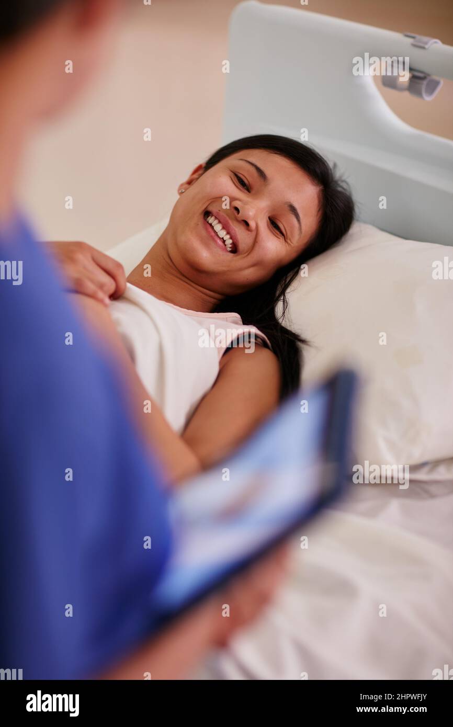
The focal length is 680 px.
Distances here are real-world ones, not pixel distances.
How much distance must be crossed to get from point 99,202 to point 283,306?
1356 mm

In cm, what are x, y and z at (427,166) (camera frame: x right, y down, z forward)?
(37, -37, 127)

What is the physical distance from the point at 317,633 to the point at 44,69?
1.89 ft

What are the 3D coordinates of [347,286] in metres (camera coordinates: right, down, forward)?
(0.19, -0.12, 1.07)

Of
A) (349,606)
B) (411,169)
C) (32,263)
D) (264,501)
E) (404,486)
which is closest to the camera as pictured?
(32,263)

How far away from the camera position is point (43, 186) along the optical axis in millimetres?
2221

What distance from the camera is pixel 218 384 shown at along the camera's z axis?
0.89m

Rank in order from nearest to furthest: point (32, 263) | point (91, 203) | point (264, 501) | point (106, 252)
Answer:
point (32, 263) < point (264, 501) < point (106, 252) < point (91, 203)

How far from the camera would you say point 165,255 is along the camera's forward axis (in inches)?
46.4

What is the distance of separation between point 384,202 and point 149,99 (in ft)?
6.31

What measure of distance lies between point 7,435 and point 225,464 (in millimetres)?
136

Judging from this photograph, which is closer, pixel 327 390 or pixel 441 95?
pixel 327 390

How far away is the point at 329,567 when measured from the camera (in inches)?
29.8

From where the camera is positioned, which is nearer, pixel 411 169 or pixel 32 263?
pixel 32 263

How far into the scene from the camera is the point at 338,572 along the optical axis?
748mm

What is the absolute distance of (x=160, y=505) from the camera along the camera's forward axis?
0.34 m

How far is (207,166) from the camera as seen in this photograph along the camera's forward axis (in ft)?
4.32

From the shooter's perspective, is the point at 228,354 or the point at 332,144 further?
the point at 332,144

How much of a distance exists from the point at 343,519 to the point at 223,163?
669 mm

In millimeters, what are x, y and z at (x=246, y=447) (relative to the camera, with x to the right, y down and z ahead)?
(12, 51, 410)

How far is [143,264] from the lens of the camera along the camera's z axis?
3.96ft

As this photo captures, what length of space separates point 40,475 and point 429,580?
22.6 inches

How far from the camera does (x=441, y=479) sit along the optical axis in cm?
96
